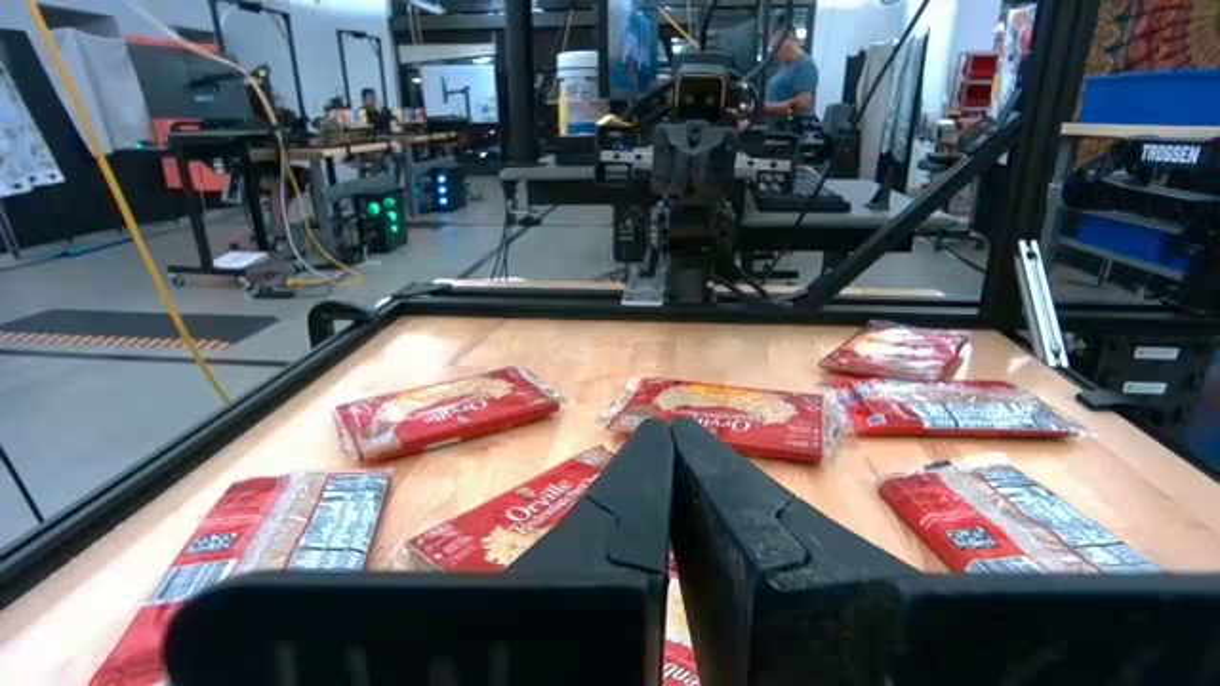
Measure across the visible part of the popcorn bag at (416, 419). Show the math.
Real size ≈ 16.8 cm
Edge pixels: (340, 437), (551, 390)
Apparent size = √((551 − 340)² + (437 − 390)²) = 216 px
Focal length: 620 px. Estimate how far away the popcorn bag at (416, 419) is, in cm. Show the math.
Distance from the camera = focal length × real size ÷ apparent size = 620 × 16.8 ÷ 216 = 48.2 cm
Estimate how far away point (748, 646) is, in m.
0.065
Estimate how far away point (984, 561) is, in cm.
32.7
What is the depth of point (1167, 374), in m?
0.704
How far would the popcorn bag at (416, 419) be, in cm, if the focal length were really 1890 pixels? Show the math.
Distance from the camera = focal length × real size ÷ apparent size = 1890 × 16.8 ÷ 216 = 147.0 cm
